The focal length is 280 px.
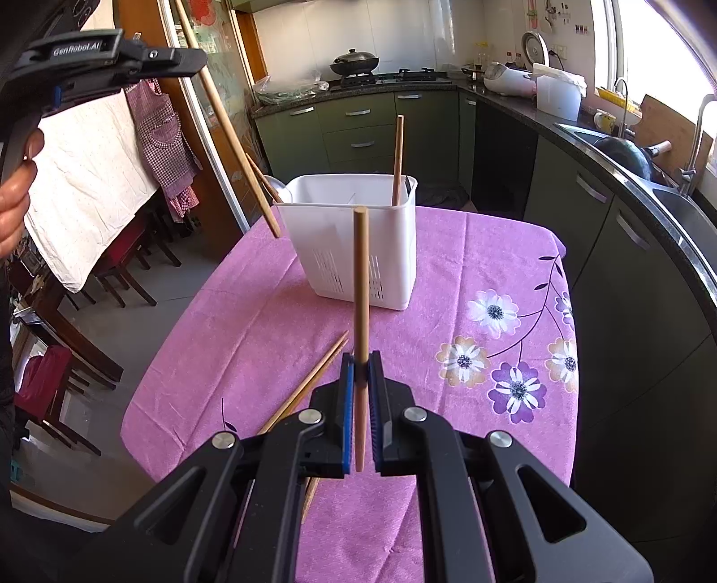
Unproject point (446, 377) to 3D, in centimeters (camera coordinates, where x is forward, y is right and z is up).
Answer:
(28.0, 9.8, -8.9)

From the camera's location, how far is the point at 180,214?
1.170m

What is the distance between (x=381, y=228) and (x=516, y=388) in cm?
22.4

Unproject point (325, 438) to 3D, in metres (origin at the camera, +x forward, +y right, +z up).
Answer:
(0.076, -0.009, -0.044)

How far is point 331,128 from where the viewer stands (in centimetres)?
147.5

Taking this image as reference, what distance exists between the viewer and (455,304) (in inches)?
13.38

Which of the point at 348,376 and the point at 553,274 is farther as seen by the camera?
the point at 553,274

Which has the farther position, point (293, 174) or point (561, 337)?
point (293, 174)

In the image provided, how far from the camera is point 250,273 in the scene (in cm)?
44.6

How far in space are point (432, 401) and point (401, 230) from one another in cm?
17.6

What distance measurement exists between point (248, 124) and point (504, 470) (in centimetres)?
184.7

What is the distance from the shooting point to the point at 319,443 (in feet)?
0.244

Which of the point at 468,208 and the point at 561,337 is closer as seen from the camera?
the point at 561,337

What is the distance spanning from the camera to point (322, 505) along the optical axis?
0.693 ft

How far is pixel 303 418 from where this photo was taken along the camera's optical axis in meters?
0.079

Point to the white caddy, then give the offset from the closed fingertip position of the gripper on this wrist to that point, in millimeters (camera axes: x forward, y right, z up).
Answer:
[334,237], offset (149, -23, 96)

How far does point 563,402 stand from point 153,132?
5.090 feet

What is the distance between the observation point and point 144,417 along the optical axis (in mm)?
290
